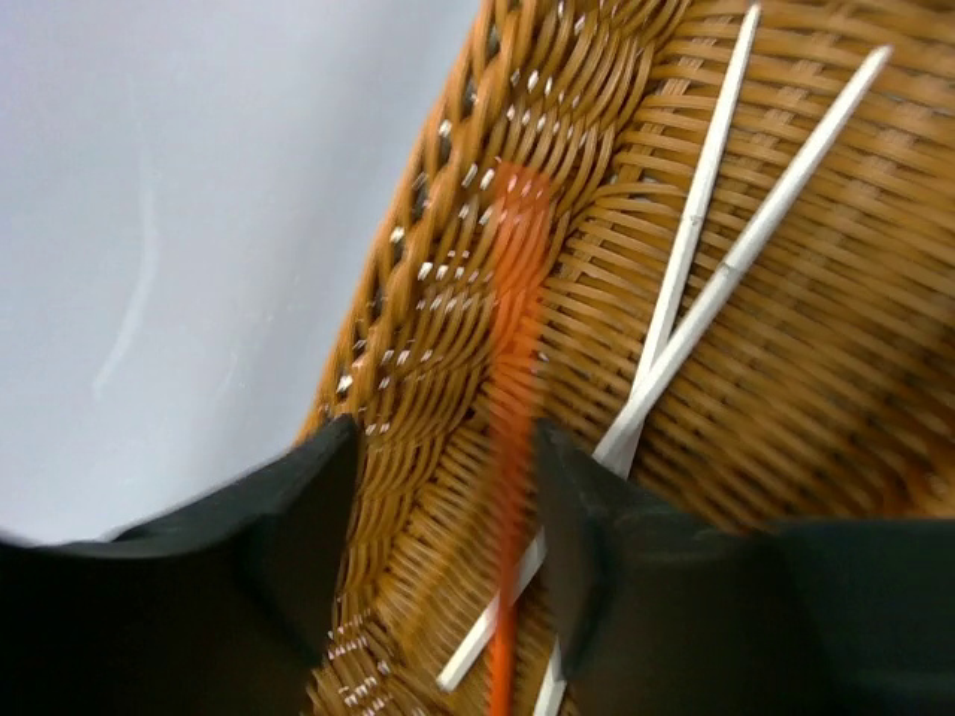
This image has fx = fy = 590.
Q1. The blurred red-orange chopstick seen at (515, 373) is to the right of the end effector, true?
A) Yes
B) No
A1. A

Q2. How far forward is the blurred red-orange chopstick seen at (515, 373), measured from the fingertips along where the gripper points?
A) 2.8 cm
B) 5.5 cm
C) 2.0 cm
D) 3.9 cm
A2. D

